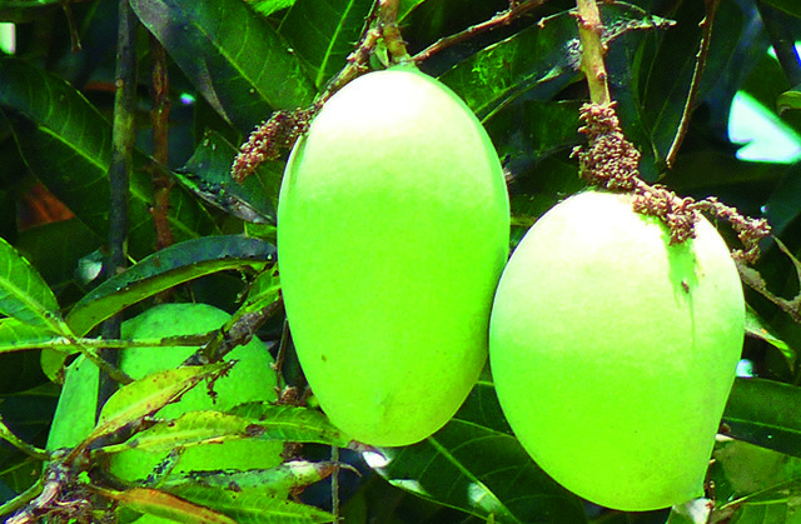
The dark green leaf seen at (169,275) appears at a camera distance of 65 cm.
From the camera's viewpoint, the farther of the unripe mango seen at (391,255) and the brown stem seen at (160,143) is the brown stem.
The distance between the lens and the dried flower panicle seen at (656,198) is 53 cm.
